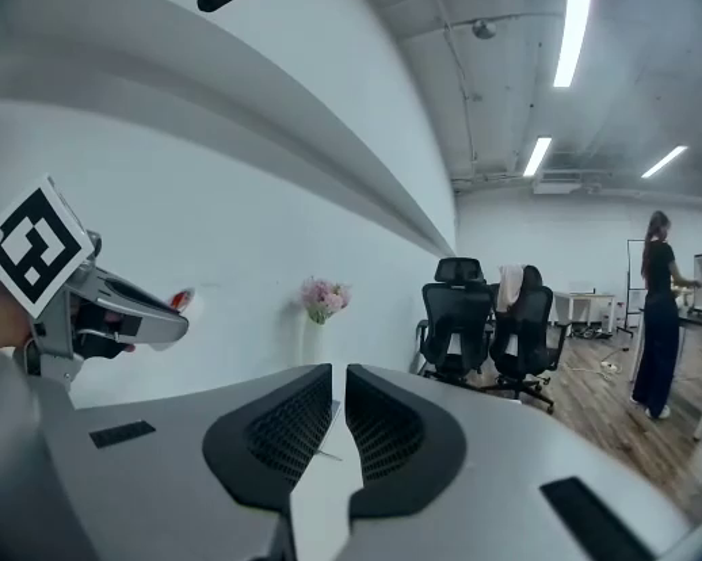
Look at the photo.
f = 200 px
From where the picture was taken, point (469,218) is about 450 cm away.
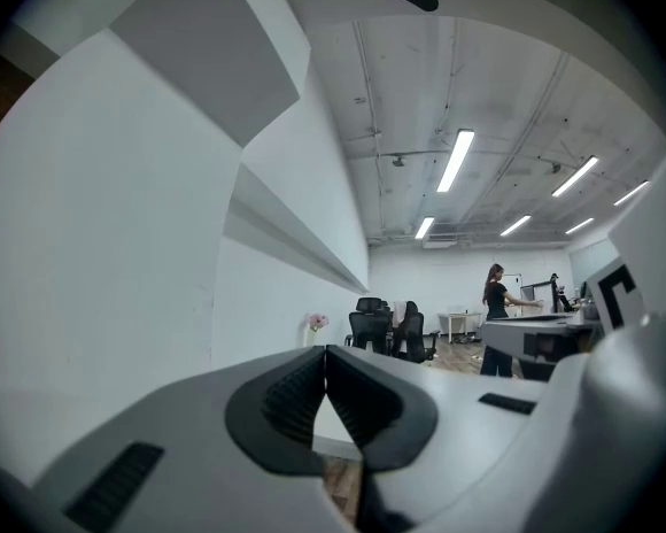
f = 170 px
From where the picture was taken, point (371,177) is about 268 cm away.
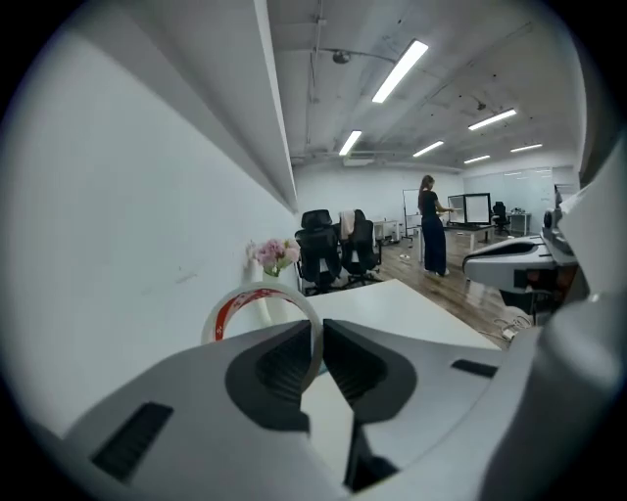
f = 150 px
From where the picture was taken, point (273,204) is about 110 cm away.
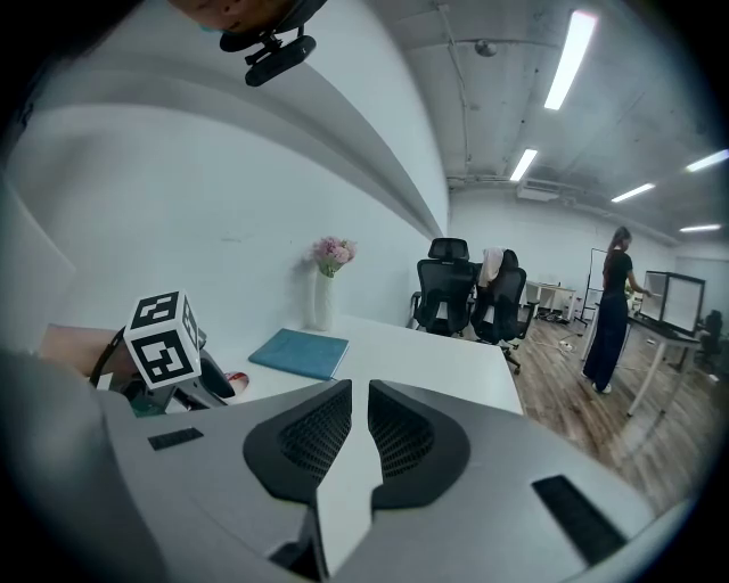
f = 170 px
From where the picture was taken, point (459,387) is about 30 cm away.
